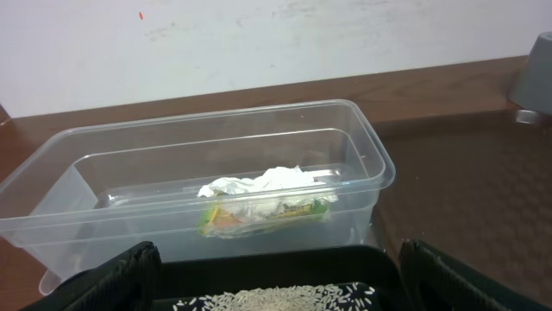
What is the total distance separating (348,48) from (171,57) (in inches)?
13.99

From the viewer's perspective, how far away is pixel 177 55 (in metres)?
0.551

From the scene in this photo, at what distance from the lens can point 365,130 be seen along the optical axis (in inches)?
9.58

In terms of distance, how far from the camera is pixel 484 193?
12.06 inches

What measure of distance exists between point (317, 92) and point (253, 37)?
16.4 cm

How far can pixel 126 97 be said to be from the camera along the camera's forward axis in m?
0.592

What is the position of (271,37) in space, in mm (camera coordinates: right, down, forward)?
(-14, -230, 545)

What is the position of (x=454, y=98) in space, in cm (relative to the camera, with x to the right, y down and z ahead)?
(30.9, -10.1, 48.9)

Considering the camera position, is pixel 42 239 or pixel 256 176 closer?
pixel 42 239

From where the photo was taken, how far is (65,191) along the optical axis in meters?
0.283

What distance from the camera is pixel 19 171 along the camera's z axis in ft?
0.783

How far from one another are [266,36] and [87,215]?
45.8 centimetres

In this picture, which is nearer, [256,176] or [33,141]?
[256,176]

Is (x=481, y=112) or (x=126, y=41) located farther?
(x=126, y=41)

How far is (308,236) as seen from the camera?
229 millimetres

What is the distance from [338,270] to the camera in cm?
23.7

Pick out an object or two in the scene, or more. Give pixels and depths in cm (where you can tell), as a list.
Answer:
- clear tub (372,151)
- crumpled napkin (258,183): 29.1 cm
- yellow-green wrapper (258,219): 21.4 cm

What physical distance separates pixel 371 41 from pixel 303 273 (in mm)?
495
